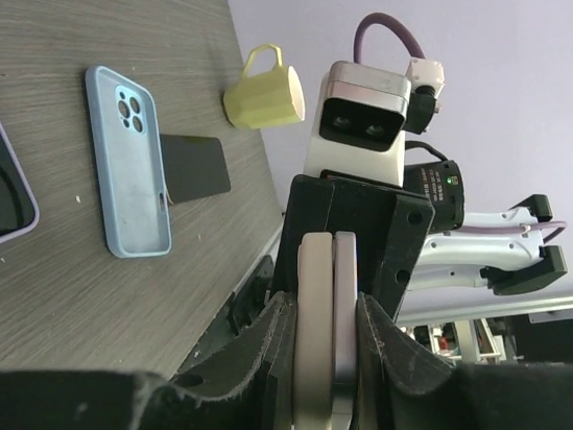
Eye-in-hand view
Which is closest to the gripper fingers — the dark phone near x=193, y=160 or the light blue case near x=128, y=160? Given the dark phone near x=193, y=160 and the light blue case, the closer one to the gripper is the light blue case.
